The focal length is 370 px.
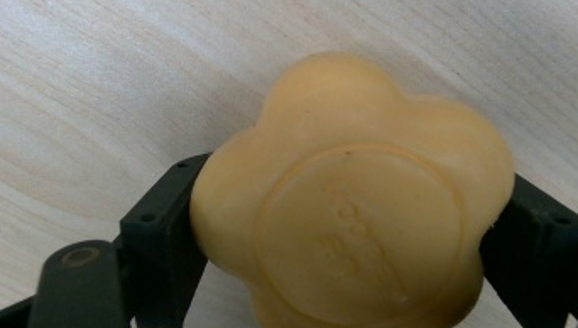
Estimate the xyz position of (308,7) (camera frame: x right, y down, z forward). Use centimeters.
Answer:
(0.5, -4.0, 9.2)

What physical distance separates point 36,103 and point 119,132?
24 millimetres

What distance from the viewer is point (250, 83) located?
9.9 centimetres

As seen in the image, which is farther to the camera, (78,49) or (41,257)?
(41,257)

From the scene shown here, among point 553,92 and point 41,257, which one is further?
point 41,257

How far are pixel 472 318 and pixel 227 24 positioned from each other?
0.403 ft

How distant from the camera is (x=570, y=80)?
0.10 metres

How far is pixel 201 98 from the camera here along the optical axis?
0.10 metres

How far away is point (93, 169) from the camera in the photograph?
11.0 cm

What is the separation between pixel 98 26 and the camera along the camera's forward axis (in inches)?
3.76

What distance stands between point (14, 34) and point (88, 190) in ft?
0.15

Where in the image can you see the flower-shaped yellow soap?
(350,207)

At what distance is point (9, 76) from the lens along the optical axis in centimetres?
10.1

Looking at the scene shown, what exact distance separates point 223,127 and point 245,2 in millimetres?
34

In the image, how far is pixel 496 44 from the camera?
0.307 feet

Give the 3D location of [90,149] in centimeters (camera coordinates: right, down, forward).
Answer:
(-5.7, -0.4, 10.8)

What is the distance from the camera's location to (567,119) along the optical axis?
10.0 centimetres

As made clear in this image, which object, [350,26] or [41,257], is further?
[41,257]
